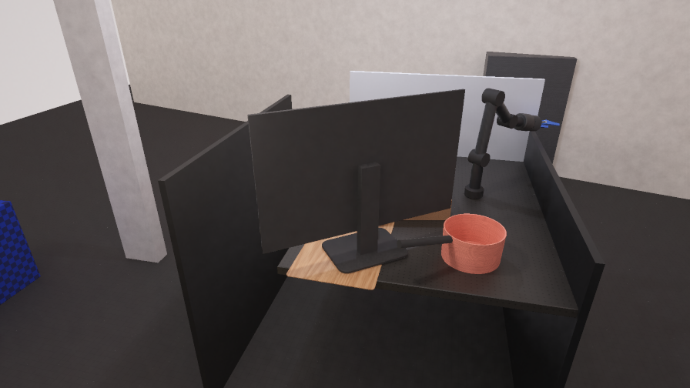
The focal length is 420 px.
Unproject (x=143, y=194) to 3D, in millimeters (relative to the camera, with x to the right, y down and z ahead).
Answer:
(-1028, 2, 2159)

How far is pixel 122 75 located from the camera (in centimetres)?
193.4

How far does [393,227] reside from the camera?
1.377 meters

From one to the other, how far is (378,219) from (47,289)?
75.03 inches

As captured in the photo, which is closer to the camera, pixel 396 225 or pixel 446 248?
pixel 446 248

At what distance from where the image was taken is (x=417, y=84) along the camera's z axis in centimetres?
183.7

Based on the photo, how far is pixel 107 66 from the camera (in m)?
1.865

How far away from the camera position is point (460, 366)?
66.98 inches

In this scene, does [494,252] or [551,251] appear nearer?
[494,252]

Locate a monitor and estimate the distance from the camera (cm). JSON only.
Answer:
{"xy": [353, 172], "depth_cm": 112.3}

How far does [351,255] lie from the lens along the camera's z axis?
1.217 meters

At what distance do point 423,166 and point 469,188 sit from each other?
0.417 metres

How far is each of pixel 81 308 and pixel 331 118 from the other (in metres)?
1.729

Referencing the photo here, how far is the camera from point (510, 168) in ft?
5.949

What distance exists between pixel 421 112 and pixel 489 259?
0.433 m

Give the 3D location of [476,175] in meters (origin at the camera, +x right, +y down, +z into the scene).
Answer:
(0.473, -0.068, 1.524)

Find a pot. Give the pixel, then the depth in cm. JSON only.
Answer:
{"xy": [466, 252], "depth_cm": 113.4}

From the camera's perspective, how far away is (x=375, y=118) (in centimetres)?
108.3
